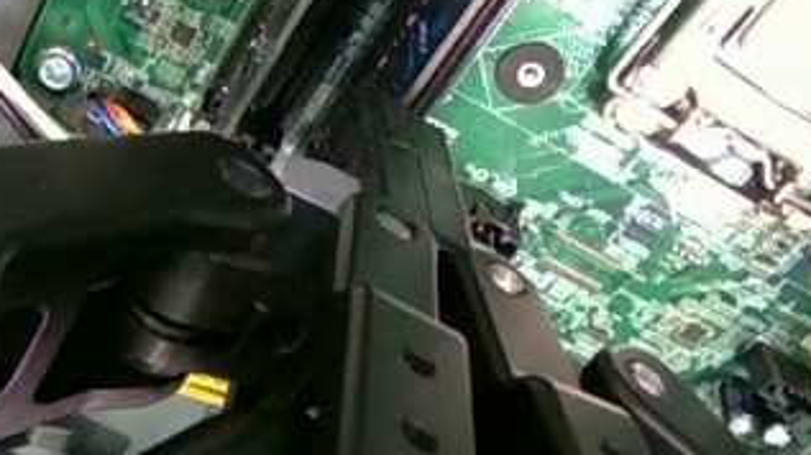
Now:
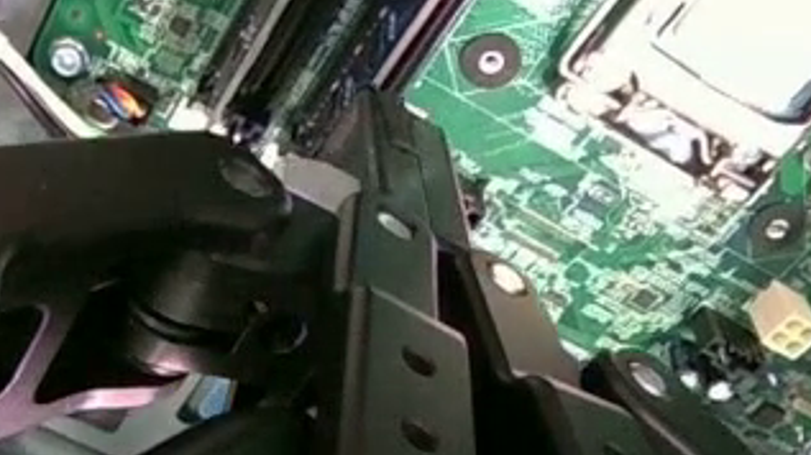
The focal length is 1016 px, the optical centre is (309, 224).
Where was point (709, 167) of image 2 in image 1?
[772, 192]
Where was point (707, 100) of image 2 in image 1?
[772, 118]
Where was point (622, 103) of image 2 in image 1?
[677, 121]
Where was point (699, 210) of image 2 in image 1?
[758, 239]
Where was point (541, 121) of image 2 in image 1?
[584, 140]
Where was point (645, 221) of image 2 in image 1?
[698, 249]
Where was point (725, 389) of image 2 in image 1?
[782, 433]
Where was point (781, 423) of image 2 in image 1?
out of view
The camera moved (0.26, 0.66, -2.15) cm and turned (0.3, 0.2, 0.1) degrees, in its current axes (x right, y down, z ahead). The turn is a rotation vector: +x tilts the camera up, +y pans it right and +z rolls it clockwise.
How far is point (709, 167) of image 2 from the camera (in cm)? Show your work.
Match in image 1: (772, 192)
Lens distortion: small
Without the rotation = (772, 192) rotated by (-0.3, -0.2, -0.1) degrees = (768, 197)
Shift in x = 768 - 709 = 59 px
Pixels from centre = 768 - 309 = 459 px
Depth = (focal length · move right - pixels from centre · move ahead) / shift = (1016 · 0.26 - 459 · (-2.15)) / 59 = (264.16 - (-986.85)) / 59 = 1251.01 / 59 = 21.2 cm
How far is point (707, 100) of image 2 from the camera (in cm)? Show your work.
Match in image 1: (772, 118)
Lens distortion: small
Without the rotation = (772, 118) rotated by (-0.3, -0.2, -0.1) degrees = (767, 123)
Shift in x = 767 - 707 = 60 px
Pixels from centre = 767 - 309 = 458 px
Depth = (focal length · move right - pixels from centre · move ahead) / shift = (1016 · 0.26 - 458 · (-2.15)) / 60 = (264.16 - (-984.7)) / 60 = 1248.86 / 60 = 20.8 cm
